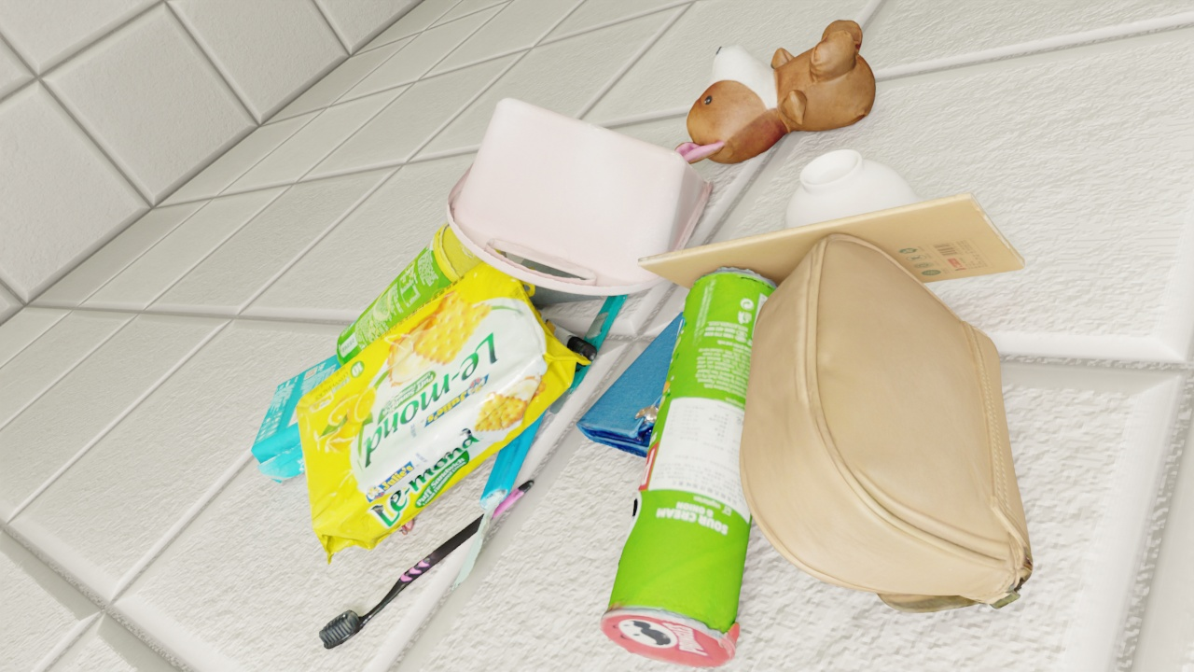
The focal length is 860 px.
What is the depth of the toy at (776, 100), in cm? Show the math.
Opposite edges: (686, 117), (873, 73)
Actual size: about 19.1 cm
Size in pixels = sqrt((873 - 686)^2 + (117 - 73)^2) = 192 px
Depth = focal length * actual size / size in pixels = 860 * 19.1 / 192 = 85.6 cm
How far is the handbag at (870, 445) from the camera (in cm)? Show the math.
Opposite edges: (886, 254), (886, 603)
Actual size: about 18.6 cm
Size in pixels = 603 - 254 = 349 px
Depth = focal length * actual size / size in pixels = 860 * 18.6 / 349 = 45.8 cm
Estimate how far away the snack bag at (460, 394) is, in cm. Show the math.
Opposite edges: (311, 522), (552, 326)
Actual size: about 24.6 cm
Size in pixels = sqrt((552 - 311)^2 + (522 - 326)^2) = 311 px
Depth = focal length * actual size / size in pixels = 860 * 24.6 / 311 = 68.0 cm
